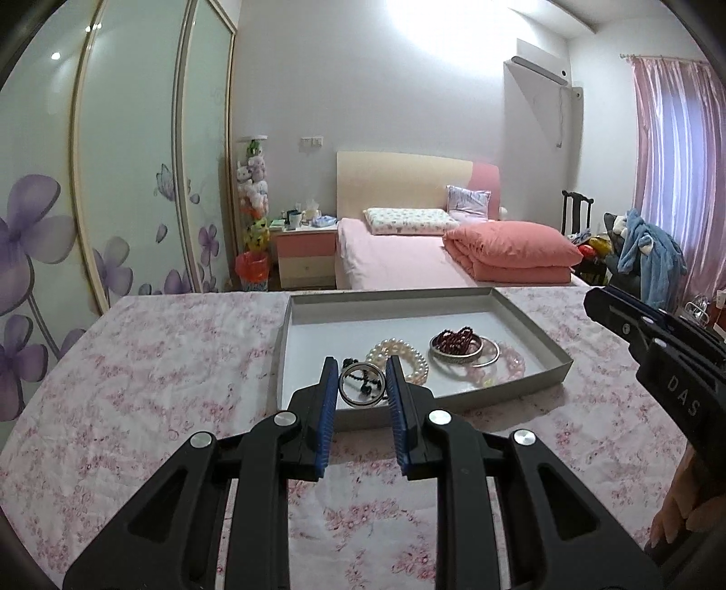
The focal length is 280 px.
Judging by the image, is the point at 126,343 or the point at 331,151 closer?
the point at 126,343

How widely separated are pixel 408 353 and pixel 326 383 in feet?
0.779

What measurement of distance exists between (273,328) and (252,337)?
0.034 m

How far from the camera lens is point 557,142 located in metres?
2.172

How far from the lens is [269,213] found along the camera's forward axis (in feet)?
7.125

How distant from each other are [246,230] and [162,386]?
202.1 cm

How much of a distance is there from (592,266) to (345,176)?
7.324 ft

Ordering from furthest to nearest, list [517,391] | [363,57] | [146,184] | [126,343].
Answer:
[363,57]
[146,184]
[126,343]
[517,391]

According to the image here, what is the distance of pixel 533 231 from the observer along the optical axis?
1.297 m

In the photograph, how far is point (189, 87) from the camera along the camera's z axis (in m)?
1.043

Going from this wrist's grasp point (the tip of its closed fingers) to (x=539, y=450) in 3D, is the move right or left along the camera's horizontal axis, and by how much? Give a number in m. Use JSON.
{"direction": "right", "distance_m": 0.047}

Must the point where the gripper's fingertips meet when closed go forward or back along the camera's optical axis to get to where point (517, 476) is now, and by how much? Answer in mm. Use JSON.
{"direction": "back", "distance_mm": 80}

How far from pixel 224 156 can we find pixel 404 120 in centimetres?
147.9

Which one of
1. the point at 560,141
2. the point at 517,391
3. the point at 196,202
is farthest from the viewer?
the point at 560,141

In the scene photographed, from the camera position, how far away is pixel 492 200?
2279 millimetres

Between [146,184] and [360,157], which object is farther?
[360,157]

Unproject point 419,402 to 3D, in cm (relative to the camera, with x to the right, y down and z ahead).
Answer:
(1.9, 3.6, 8.7)

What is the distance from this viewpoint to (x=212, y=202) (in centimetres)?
169.1

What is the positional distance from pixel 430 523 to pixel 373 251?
4.914 ft

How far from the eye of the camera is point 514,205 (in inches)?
95.19

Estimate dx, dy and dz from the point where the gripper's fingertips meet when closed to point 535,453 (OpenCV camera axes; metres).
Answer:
(0.045, 0.006, -0.077)

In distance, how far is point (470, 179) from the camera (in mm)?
2192

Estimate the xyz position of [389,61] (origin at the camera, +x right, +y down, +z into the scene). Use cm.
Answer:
(22.8, -193.7, 172.2)

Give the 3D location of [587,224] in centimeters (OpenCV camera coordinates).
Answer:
(227.6, -71.3, 208.4)

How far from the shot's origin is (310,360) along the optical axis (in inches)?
12.44

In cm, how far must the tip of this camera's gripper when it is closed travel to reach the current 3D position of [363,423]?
12.2
